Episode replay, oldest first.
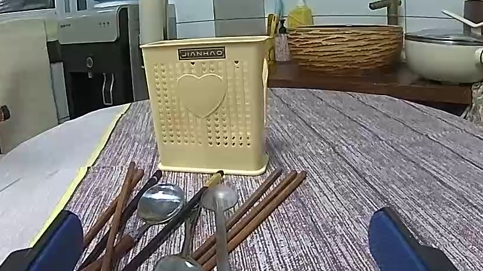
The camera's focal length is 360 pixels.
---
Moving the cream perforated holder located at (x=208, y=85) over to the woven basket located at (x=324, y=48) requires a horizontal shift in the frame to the right.
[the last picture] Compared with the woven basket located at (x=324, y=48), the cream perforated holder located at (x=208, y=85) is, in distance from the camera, closer.
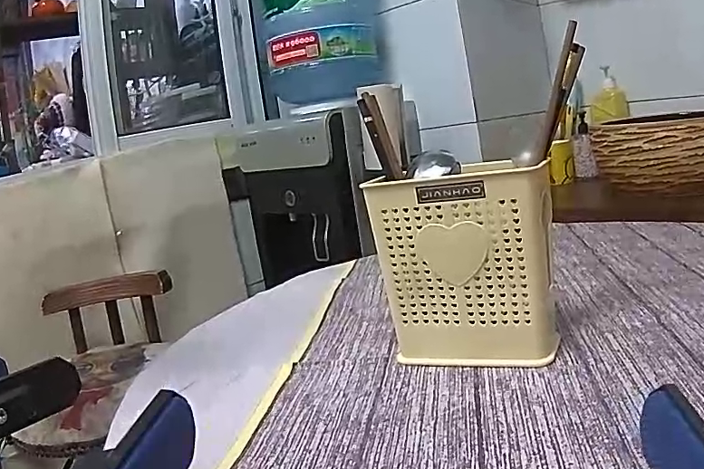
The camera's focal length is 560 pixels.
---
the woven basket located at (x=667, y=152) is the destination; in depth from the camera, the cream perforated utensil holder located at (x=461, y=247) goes farther
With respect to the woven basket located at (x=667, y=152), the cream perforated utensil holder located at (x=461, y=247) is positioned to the left in the frame.
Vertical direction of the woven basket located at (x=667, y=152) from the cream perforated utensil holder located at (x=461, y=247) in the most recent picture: up
